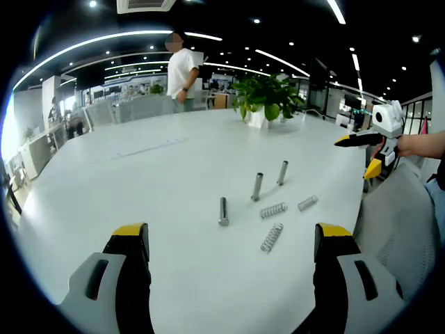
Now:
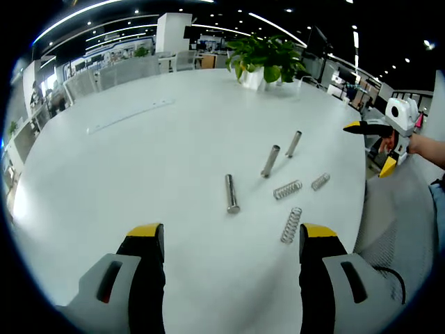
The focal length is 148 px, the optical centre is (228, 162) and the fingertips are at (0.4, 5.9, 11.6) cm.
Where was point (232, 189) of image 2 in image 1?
[225, 208]
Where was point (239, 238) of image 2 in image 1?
[226, 245]
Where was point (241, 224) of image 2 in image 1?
[229, 236]
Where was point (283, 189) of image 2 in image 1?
[269, 209]
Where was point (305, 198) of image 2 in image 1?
[290, 217]
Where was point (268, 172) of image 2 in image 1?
[257, 197]
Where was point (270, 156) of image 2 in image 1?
[257, 183]
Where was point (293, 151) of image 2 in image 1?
[282, 179]
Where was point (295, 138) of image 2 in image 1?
[282, 167]
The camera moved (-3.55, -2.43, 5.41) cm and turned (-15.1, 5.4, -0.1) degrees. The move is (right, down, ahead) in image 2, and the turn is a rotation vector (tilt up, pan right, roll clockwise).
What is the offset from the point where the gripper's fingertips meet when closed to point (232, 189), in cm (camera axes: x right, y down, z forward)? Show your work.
Same point in image 1: (225, 208)
Lens distortion: small
With the camera's turn undone = (225, 208) rotated by (15.1, -5.4, 0.1) degrees = (211, 168)
Parallax in x = 211 − 232 = -21 px
Pixels from centre = 211 − 228 = -17 px
Depth = (focal length × move right − pixels from centre × move ahead) ÷ parallax = (148 × (-3.55) − (-17) × 5.41) ÷ (-21) = (-525.4 − (-91.97)) ÷ (-21) = -433.43 ÷ (-21) = 20.6 cm
Right of the camera = (x − centre x) × depth ÷ focal length = (232 − 228) × 20.6 ÷ 148 = 0.6 cm
Down from the camera = (y − centre y) × depth ÷ focal length = (189 − 162) × 20.6 ÷ 148 = 3.8 cm
From the fingertips = (right, down, depth) − fingertips = (0.6, 3.8, 20.6) − (0.4, 5.9, 11.6) = (0.2, -2.1, 9.0) cm
If I closed now, would that point be between the fingertips? no
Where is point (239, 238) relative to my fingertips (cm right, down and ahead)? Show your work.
Same point in image 1: (226, 245)
Lens distortion: too large to triangulate
Depth ≈ 15.7 cm
Right of the camera ≈ 1.3 cm
Down from the camera ≈ 8.9 cm
From the fingertips = (right, down, depth) − fingertips = (1.3, 8.9, 15.7) − (0.4, 5.9, 11.6) = (0.9, 3.0, 4.1) cm
If I closed now, would that point be between the fingertips? no
